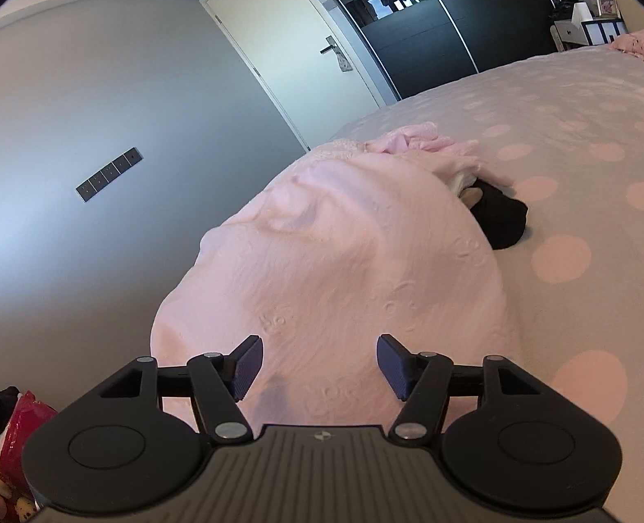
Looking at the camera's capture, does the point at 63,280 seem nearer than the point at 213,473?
No

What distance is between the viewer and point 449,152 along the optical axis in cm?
36.9

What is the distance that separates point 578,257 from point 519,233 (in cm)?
8.0

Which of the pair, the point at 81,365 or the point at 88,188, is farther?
the point at 88,188

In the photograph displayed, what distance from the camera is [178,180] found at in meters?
1.56

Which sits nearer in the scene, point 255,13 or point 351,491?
point 351,491

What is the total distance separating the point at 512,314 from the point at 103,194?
1.59 metres

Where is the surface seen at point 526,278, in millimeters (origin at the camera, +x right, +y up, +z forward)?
(205, -16, 260)

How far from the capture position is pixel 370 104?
220.5 centimetres

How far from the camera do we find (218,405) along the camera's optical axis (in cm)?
6.9

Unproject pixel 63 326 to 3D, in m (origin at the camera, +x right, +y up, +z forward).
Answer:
(-1.092, -0.264, 0.937)

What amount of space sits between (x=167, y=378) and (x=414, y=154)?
0.34 m

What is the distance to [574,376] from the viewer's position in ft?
0.54

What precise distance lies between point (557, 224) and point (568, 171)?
0.14 metres

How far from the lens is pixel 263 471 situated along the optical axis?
48 millimetres

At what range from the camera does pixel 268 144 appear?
224.0 centimetres

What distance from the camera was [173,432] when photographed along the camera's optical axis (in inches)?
2.20
